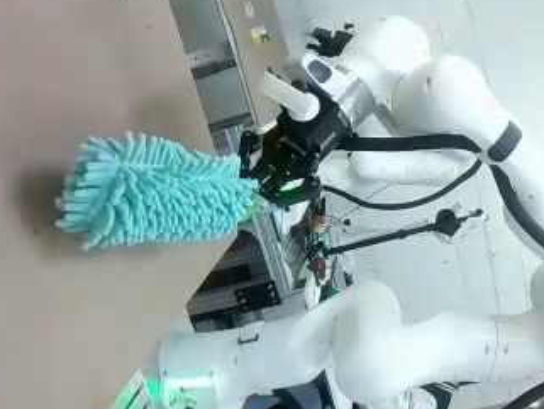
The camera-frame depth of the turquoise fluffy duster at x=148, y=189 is 562 mm.
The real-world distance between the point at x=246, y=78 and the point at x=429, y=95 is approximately 1502 mm.
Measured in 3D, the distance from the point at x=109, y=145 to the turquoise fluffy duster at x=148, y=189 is 55 mm.
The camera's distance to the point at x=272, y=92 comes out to 727 mm.
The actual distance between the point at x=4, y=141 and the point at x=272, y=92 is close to 336 mm.
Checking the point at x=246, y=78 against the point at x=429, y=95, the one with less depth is the point at x=429, y=95.
